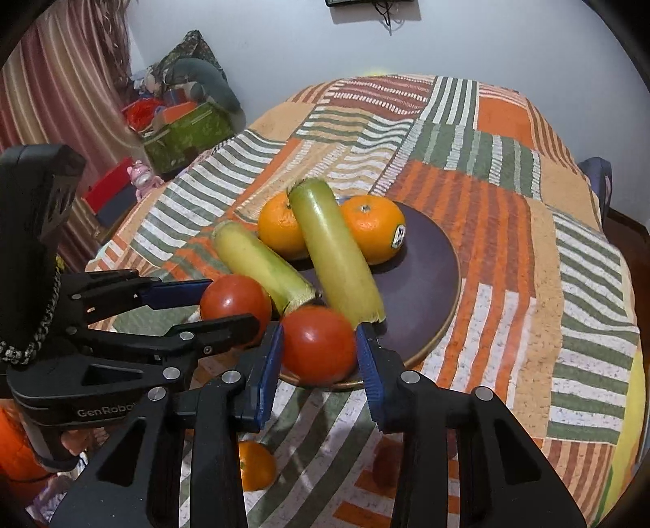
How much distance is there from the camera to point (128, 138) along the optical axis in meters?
1.121

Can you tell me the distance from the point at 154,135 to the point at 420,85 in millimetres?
1462

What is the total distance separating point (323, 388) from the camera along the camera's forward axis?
151 mm

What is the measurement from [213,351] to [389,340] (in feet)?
0.359

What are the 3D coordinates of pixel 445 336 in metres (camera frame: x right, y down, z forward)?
(0.088, 0.047, 0.153)

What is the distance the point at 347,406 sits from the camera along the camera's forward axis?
0.456ft

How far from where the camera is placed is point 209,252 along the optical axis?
269 millimetres

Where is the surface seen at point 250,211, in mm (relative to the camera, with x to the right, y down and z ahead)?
(-86, -74, 307)

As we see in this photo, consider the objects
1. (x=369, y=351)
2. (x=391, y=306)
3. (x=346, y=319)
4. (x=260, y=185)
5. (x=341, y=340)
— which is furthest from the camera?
(x=260, y=185)

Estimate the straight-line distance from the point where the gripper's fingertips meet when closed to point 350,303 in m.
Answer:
0.034

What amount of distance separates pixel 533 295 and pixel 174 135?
156.2 cm

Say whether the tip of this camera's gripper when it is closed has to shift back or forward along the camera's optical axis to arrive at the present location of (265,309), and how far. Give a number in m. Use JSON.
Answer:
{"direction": "forward", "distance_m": 0.025}

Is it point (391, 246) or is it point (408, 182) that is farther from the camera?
point (408, 182)

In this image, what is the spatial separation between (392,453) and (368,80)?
2.012 feet

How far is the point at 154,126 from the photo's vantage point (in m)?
1.070

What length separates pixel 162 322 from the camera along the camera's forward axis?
0.700 feet

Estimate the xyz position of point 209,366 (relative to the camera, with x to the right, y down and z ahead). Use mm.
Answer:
(-85, 77, 174)

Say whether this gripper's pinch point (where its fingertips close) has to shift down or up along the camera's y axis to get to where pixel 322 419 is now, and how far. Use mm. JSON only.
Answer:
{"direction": "down", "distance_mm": 58}

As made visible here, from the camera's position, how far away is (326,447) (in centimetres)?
12.5

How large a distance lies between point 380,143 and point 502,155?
18.8cm

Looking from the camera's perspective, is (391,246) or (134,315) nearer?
(391,246)

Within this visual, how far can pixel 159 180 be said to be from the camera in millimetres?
816

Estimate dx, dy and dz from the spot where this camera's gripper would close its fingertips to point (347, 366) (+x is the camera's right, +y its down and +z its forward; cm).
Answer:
(1.5, 1.8, 0.3)

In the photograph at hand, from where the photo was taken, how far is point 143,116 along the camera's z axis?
3.546ft

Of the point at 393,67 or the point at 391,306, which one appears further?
the point at 393,67

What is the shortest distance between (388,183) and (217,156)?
0.277 metres

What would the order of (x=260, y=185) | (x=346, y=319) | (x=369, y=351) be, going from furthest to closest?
(x=260, y=185) → (x=346, y=319) → (x=369, y=351)
